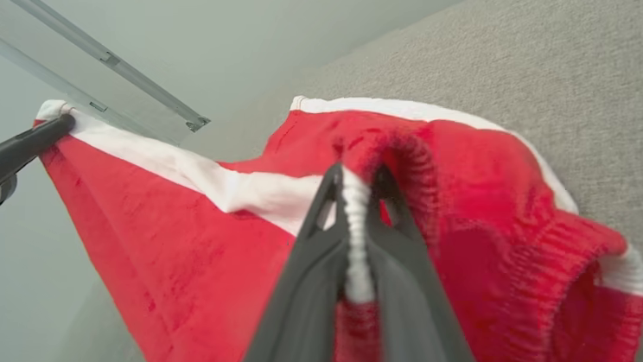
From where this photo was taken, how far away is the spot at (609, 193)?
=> About 5.5 in
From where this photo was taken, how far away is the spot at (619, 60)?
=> About 6.4 in
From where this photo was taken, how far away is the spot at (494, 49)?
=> About 8.7 in
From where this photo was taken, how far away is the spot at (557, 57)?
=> About 7.3 in
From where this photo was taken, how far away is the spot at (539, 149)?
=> About 6.6 in
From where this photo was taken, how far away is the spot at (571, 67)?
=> About 7.0 in
